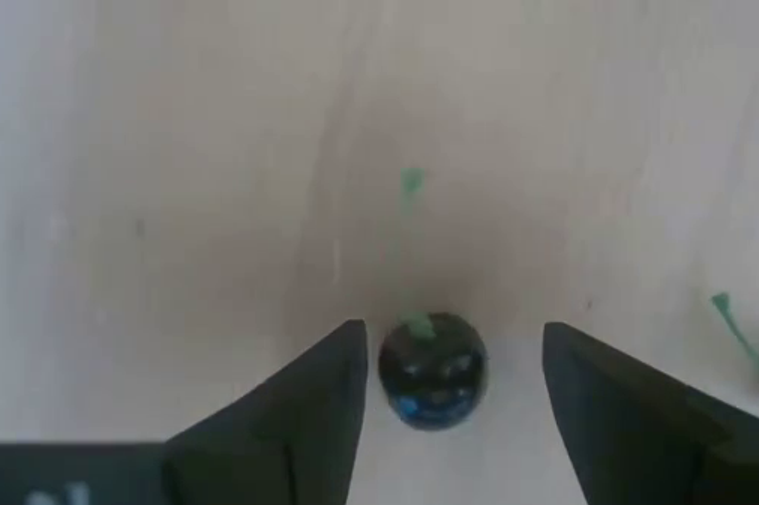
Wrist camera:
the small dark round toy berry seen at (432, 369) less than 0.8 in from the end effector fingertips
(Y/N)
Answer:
Y.
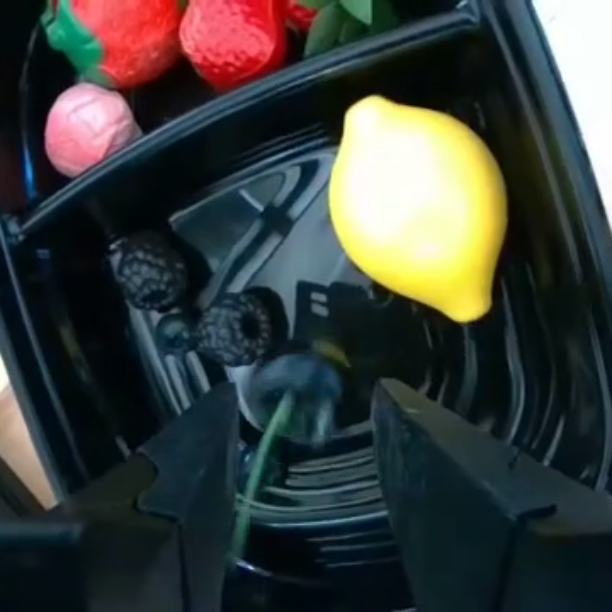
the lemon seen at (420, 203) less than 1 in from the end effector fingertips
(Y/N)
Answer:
N.
